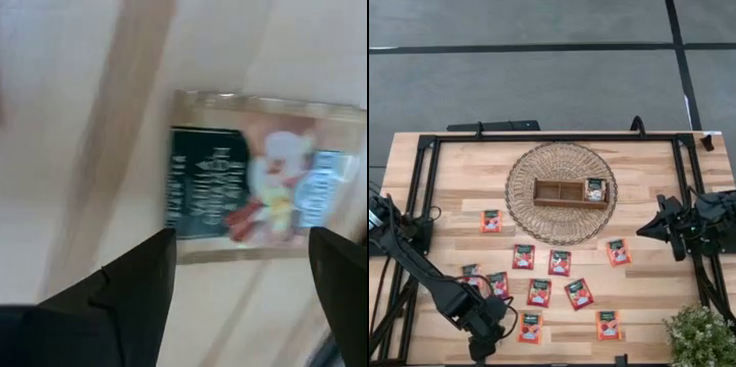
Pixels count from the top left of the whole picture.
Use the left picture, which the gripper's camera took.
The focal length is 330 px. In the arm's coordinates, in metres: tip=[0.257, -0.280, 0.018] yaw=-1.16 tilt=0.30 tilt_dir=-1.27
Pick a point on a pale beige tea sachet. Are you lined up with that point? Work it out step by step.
Pale beige tea sachet: at (259, 181)
Where the gripper would land: (223, 214)
Gap right in the image ~ 0.014 m
Gap up in the image ~ 0.012 m
Image right, in the arm's axes = (cos(yaw), sin(yaw)) = (cos(-1.16), sin(-1.16)) = (0.399, -0.917)
Image up, in the arm's axes = (-sin(yaw), cos(yaw)) = (0.917, 0.399)
Move = gap right * image right + gap up * image up = 0.014 * (0.399, -0.917) + 0.012 * (0.917, 0.399) = (0.017, -0.008) m
Target = tip + move = (0.257, -0.280) + (0.017, -0.008) = (0.274, -0.288) m
Distance to move = sqrt(0.017**2 + (-0.008)**2) = 0.019 m
Lined up (within 0.02 m)? 0.019 < 0.02, so yes
